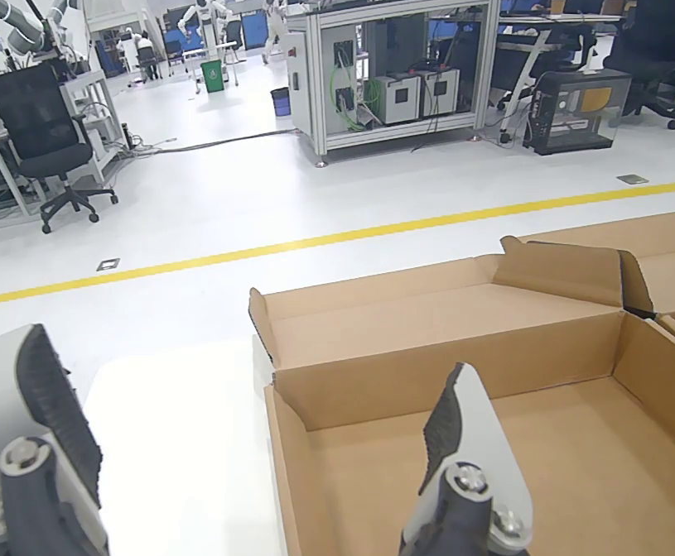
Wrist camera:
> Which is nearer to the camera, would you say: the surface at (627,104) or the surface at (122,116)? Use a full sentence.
From the camera's viewpoint, the closer of the surface at (627,104) and the surface at (122,116) is the surface at (627,104).
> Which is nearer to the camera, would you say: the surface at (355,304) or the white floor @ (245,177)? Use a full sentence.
From the camera's viewpoint, the closer of the surface at (355,304) and the white floor @ (245,177) is the surface at (355,304).
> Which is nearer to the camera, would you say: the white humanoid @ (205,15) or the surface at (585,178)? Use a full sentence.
From the camera's viewpoint, the closer of the white humanoid @ (205,15) and the surface at (585,178) is the surface at (585,178).
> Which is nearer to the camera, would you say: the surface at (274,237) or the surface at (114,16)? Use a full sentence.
From the camera's viewpoint, the closer of the surface at (274,237) and the surface at (114,16) is the surface at (274,237).
